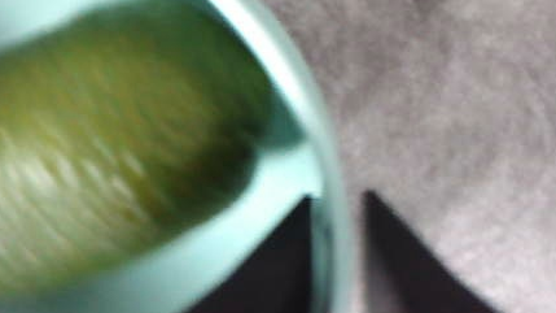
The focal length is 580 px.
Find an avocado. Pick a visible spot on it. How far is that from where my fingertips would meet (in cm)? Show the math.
Where the fingertips would meet: at (341, 211), depth ≈ 12.3 cm
Avocado: at (97, 138), depth ≈ 10.1 cm
Forward = object depth − fingertip depth = 10.1 − 12.3 = -2.2 cm
Right of the fingertips ≈ -4.2 cm
Down from the fingertips ≈ -1.8 cm
Total distance = √(forward² + right² + down²) = √((-2.2)² + (-4.2)² + (-1.8)²) = 5.1 cm
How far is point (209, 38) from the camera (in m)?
0.115
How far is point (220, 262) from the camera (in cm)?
14.3
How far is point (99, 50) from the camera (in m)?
0.107
